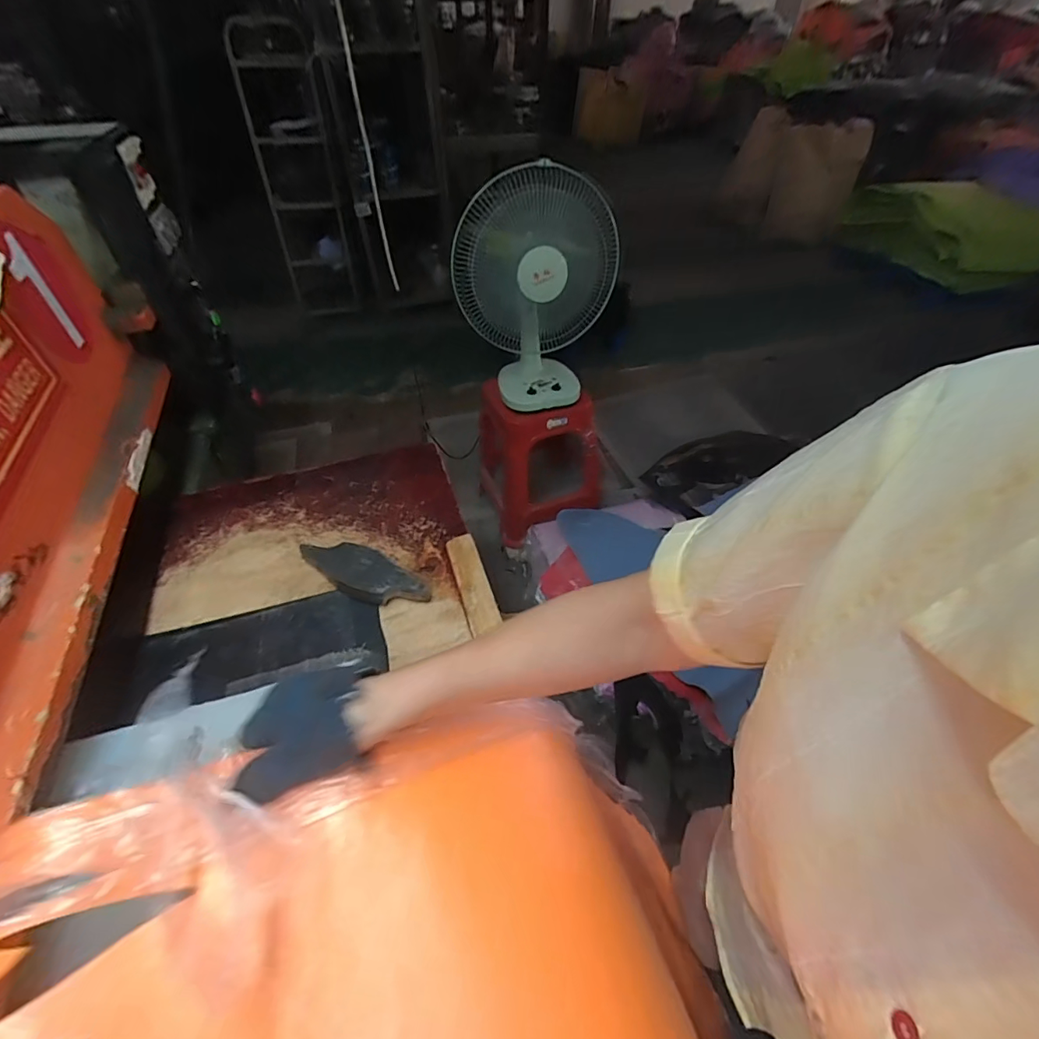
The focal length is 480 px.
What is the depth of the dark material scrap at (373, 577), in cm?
56.3
